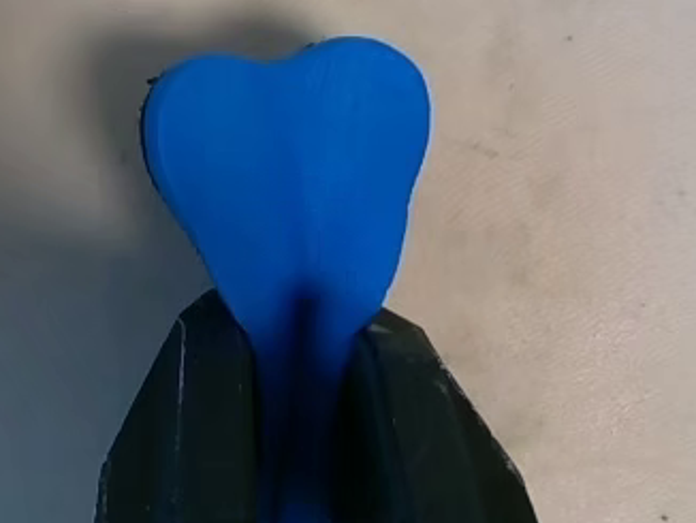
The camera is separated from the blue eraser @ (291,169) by 9.9 centimetres.
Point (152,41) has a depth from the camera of 12.5 centimetres.
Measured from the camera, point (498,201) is 13.5 centimetres away.
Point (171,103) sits 9.4 centimetres from the camera.
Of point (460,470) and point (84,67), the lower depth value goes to point (460,470).
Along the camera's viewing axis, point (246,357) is 10.2 centimetres out.
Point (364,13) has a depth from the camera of 12.8 centimetres.
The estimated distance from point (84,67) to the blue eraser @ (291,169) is 4.6 centimetres.
